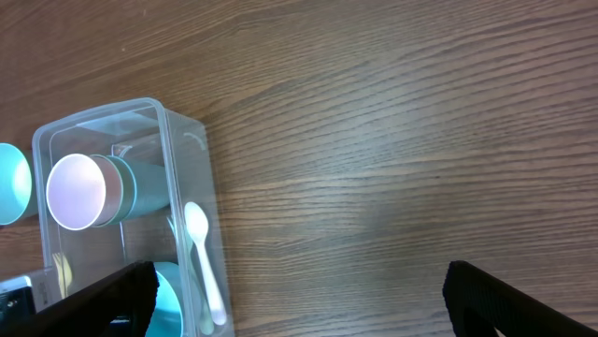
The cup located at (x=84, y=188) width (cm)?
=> About 8 centimeters, judging by the image.
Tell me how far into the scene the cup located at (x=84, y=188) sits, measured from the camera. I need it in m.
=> Looks like 0.30 meters.
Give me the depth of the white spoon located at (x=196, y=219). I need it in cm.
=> 39 centimeters.
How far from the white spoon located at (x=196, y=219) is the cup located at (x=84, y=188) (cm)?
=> approx 13 centimeters
